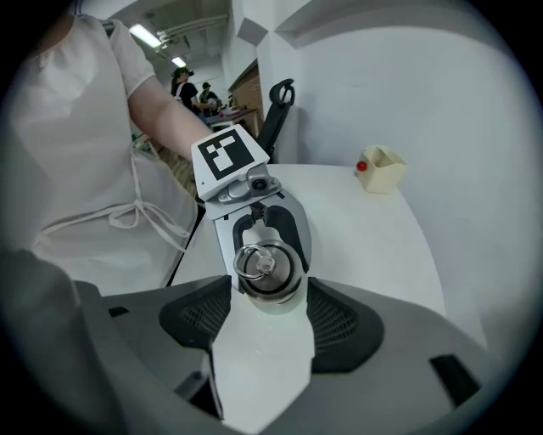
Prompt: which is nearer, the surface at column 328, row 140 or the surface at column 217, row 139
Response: The surface at column 217, row 139

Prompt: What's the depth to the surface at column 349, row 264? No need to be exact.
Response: 22 centimetres

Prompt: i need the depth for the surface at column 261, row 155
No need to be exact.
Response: 15 centimetres

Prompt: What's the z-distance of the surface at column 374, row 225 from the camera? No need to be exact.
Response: 26 centimetres

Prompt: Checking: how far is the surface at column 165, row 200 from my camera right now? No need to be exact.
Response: 23 centimetres

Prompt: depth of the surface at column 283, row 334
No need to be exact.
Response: 16 centimetres

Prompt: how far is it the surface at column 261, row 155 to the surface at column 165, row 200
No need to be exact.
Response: 24 centimetres

